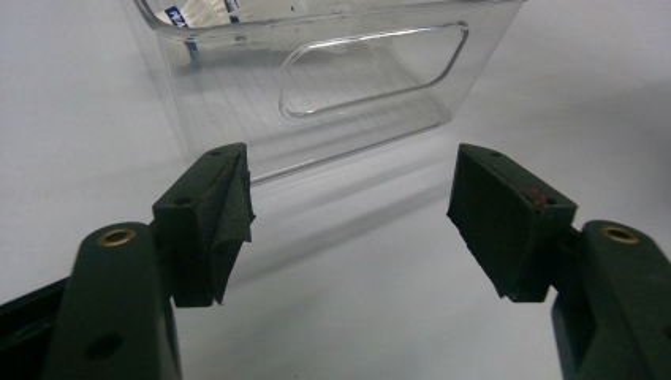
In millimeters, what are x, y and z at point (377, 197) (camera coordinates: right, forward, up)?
(21, 171, -3)

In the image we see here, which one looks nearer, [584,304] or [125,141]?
[584,304]

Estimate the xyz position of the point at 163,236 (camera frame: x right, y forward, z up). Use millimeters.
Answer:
(-37, 73, -10)

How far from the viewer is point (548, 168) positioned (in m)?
0.207

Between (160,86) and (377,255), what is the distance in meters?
0.147

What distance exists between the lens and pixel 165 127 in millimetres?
171

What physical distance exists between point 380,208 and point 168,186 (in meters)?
0.098

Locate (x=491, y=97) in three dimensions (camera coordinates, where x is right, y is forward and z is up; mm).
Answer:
(109, 239, 65)

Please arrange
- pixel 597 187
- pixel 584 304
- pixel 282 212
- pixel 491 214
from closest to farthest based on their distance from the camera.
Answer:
pixel 584 304, pixel 491 214, pixel 282 212, pixel 597 187

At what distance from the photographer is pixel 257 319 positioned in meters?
0.128

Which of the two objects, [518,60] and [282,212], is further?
[518,60]

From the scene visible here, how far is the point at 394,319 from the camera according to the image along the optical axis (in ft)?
0.451

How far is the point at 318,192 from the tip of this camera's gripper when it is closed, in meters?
0.060

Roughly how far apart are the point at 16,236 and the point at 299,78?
155 mm

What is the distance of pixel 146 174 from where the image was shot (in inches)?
6.04

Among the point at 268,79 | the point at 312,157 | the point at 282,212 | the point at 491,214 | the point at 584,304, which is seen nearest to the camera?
the point at 584,304

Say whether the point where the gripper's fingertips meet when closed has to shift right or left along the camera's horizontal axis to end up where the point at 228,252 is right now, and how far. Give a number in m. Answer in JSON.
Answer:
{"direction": "left", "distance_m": 0.033}

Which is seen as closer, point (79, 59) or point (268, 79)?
point (268, 79)

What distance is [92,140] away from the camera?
6.27 inches

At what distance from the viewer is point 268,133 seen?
18.0 cm

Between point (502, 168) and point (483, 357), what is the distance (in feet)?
0.282

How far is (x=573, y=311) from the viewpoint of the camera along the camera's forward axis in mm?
68

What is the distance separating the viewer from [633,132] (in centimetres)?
24.6

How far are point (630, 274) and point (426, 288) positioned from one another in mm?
92

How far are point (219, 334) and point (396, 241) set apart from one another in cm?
8.3

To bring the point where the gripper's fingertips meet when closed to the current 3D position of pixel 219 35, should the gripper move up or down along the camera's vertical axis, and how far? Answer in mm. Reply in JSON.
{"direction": "up", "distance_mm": 37}

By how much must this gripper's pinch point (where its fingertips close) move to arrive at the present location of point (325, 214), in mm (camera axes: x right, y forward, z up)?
(-10, 52, -16)
